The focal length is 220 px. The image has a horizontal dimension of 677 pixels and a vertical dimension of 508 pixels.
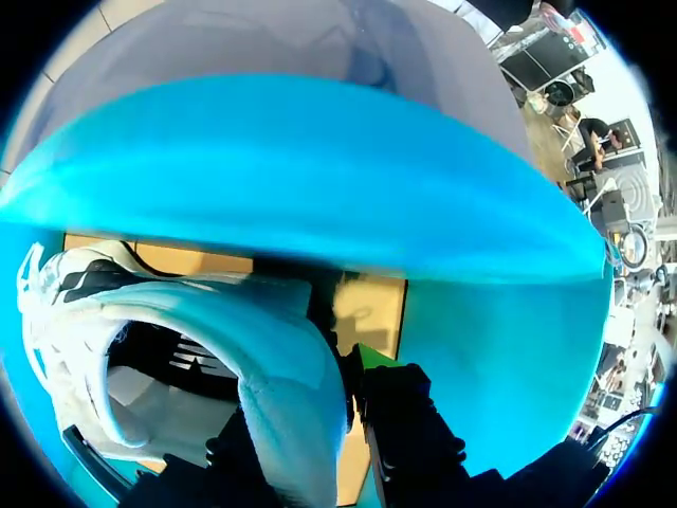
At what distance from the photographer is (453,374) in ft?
0.303

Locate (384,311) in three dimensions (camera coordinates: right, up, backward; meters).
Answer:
(0.034, -0.037, -0.154)

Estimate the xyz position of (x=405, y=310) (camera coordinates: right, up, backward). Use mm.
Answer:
(50, -37, -154)

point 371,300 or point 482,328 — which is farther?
point 371,300

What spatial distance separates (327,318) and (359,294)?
0.027 m

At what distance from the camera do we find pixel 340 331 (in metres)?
0.148

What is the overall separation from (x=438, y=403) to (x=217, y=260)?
0.537ft

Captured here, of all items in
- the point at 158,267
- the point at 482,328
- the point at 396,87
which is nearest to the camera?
the point at 482,328

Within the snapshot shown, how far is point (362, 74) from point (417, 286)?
202 mm

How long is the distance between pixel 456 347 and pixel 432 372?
0.026 meters

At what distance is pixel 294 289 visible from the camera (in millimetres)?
130

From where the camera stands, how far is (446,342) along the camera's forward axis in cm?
10.4

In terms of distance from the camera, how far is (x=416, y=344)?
133mm

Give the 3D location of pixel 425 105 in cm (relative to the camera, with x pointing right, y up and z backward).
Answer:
(8.9, 15.4, -17.2)

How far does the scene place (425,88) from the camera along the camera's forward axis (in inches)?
6.89

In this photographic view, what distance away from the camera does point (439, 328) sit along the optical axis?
0.112m

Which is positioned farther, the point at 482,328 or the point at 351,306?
the point at 351,306

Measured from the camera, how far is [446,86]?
0.181 meters

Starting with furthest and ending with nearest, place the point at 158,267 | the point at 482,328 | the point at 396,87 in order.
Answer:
1. the point at 396,87
2. the point at 158,267
3. the point at 482,328

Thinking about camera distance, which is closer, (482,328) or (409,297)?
(482,328)

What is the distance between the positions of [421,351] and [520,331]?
75 millimetres

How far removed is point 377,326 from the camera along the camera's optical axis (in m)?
0.152
